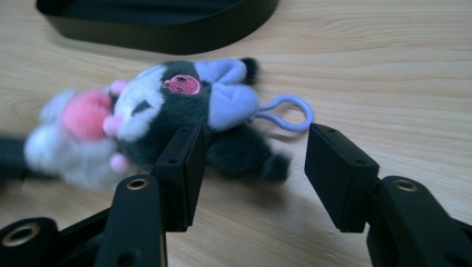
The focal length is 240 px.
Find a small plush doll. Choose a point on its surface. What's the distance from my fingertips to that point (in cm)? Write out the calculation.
Where the fingertips would meet: at (254, 147), depth ≈ 11.2 cm
Small plush doll: at (71, 151), depth ≈ 10.7 cm
Forward = object depth − fingertip depth = 10.7 − 11.2 = -0.5 cm
Right of the fingertips ≈ -8.2 cm
Down from the fingertips ≈ 0.2 cm
Total distance = √(forward² + right² + down²) = √((-0.5)² + (-8.2)² + 0.2²) = 8.2 cm
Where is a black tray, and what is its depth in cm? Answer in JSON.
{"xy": [179, 27], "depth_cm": 18.7}
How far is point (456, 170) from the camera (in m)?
0.12
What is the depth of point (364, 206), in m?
0.07
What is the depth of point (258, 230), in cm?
11.9
